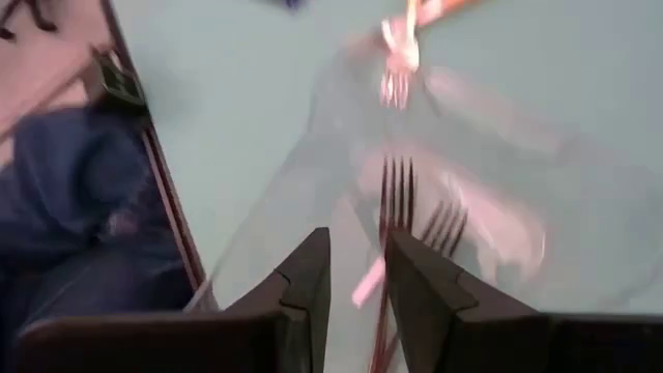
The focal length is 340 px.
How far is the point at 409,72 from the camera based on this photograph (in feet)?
0.912

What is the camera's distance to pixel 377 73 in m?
0.289

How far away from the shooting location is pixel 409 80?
277 millimetres

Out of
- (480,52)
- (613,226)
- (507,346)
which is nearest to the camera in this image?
(507,346)

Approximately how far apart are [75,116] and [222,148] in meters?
0.161

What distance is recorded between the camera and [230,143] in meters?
0.335

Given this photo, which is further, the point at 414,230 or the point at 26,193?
the point at 26,193

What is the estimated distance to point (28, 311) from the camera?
0.407m

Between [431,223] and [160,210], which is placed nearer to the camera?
[431,223]

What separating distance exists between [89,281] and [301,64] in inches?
13.26

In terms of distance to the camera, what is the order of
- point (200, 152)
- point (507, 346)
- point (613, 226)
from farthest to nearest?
point (200, 152) → point (613, 226) → point (507, 346)

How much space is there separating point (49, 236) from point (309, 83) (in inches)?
13.86

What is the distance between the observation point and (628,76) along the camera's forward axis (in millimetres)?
223

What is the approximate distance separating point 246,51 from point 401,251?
0.315 metres

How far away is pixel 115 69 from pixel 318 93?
236 millimetres

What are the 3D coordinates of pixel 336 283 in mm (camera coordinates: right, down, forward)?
(6, 80, 274)

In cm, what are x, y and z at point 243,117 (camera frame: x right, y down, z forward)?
(-8.5, -6.8, 33.4)

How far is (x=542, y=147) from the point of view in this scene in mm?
234

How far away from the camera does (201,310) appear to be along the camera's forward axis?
12.46 inches

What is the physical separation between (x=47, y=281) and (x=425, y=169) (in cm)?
46.2

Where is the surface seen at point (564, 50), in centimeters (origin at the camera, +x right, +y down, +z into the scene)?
(17.0, -9.8, 23.9)

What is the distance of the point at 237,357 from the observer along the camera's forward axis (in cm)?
3.6

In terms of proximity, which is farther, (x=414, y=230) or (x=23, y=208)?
(x=23, y=208)
